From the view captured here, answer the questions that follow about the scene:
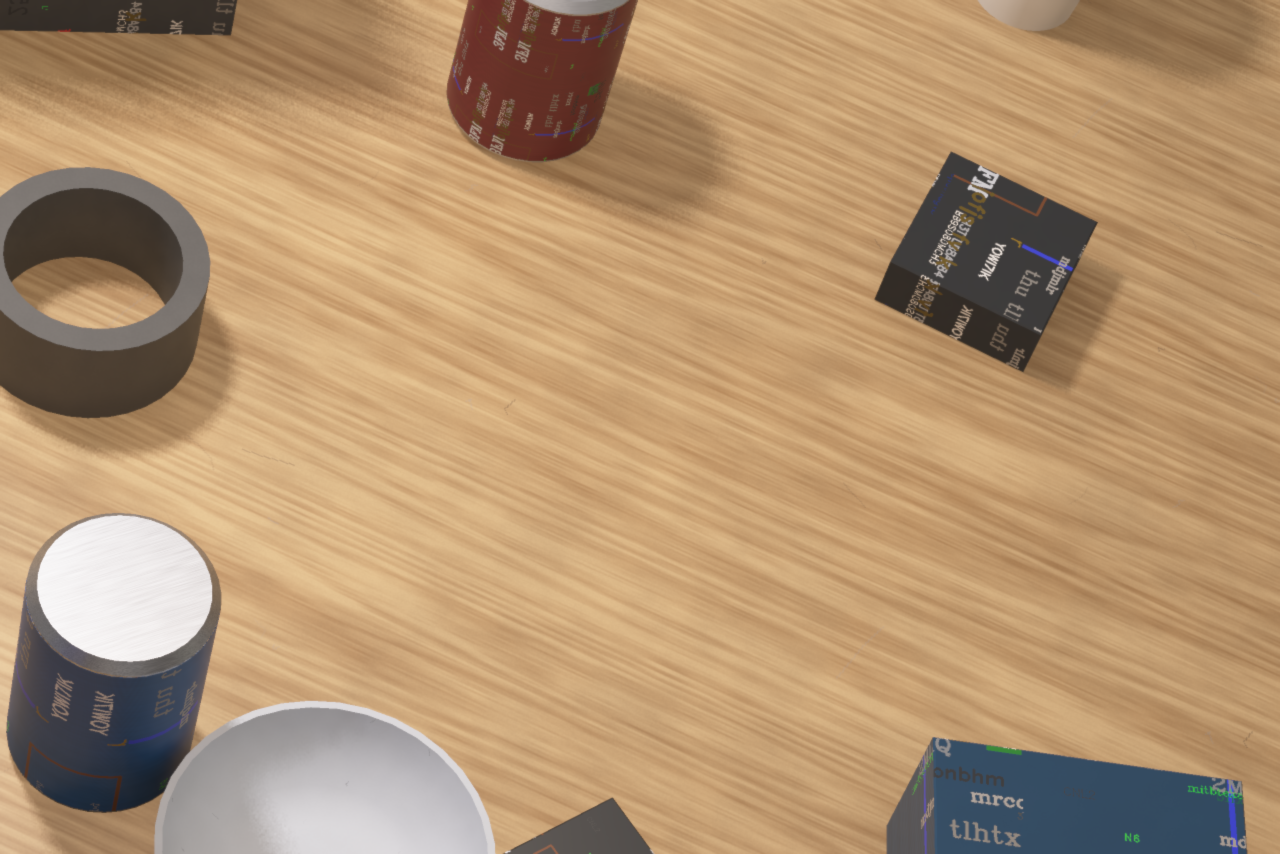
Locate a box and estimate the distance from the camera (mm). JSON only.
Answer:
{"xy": [985, 261], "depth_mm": 1690}

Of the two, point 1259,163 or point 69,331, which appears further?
point 1259,163

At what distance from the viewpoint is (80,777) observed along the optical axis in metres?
1.434

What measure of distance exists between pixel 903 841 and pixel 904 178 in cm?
38.3

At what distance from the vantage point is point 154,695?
1392 millimetres

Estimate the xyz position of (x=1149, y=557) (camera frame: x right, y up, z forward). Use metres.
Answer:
(0.228, -0.058, 1.647)

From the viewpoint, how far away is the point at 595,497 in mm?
1602

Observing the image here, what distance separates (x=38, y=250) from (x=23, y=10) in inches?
5.35

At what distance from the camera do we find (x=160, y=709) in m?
1.404

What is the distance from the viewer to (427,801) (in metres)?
1.473

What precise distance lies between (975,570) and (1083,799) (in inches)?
6.88

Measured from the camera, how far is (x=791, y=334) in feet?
5.510

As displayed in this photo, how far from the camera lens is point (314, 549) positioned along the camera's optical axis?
1555 mm

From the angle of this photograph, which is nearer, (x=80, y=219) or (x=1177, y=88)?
(x=80, y=219)

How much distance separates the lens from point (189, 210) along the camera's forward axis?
164.9 cm

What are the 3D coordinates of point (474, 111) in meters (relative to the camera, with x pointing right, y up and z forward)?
(-0.076, 0.145, 1.690)

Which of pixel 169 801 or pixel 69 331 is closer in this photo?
pixel 169 801

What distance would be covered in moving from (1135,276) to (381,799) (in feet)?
1.589
